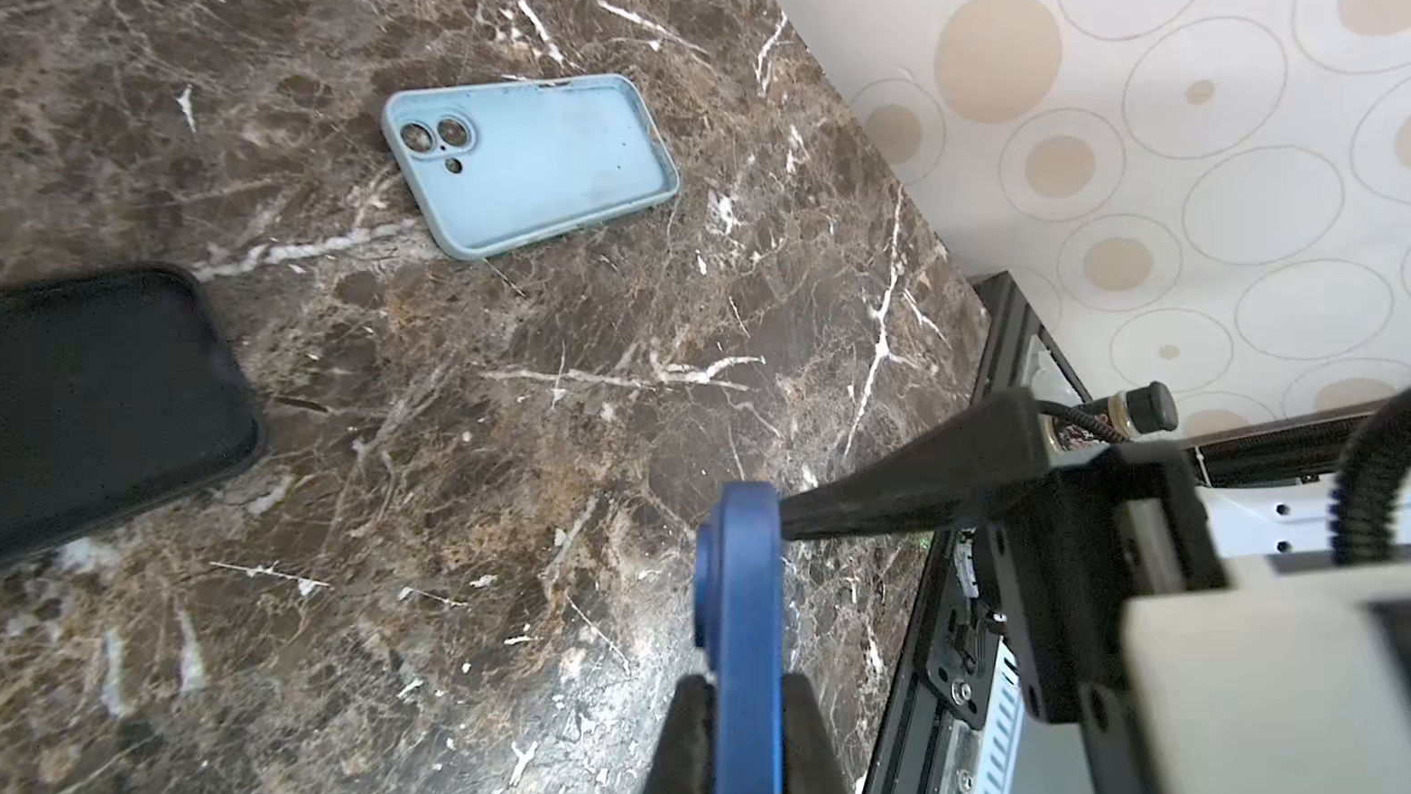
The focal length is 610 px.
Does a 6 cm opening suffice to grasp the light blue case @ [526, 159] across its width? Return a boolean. False
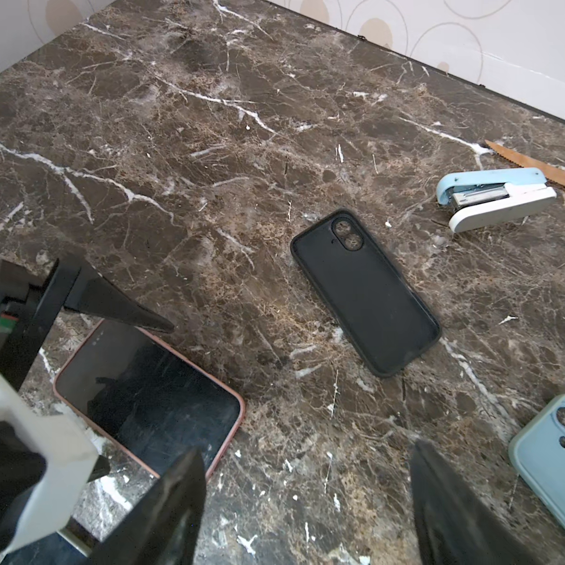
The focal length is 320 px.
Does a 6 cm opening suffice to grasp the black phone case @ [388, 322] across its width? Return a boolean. False
